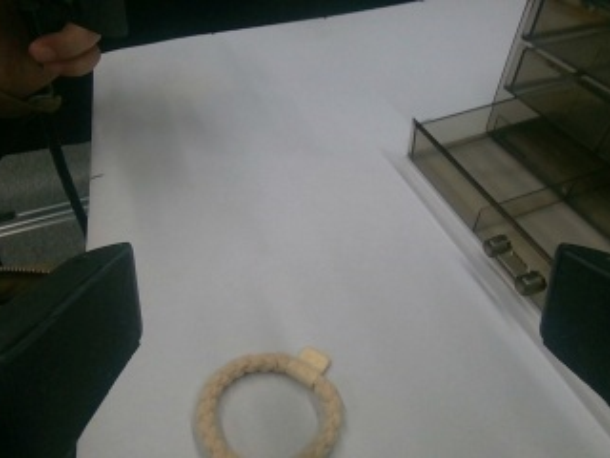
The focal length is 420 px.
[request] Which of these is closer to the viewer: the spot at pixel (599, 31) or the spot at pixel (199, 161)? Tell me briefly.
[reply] It looks like the spot at pixel (599, 31) is nearer.
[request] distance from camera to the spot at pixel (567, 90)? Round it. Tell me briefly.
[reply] Depth: 24cm.
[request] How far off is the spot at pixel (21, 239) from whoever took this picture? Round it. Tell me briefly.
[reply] Approximately 117cm.
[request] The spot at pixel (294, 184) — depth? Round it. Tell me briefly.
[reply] Estimated at 28cm.
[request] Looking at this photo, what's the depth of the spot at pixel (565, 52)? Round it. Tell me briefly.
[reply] It's roughly 23cm from the lens.
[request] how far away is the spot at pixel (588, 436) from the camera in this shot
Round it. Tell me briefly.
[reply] It's 17cm away.
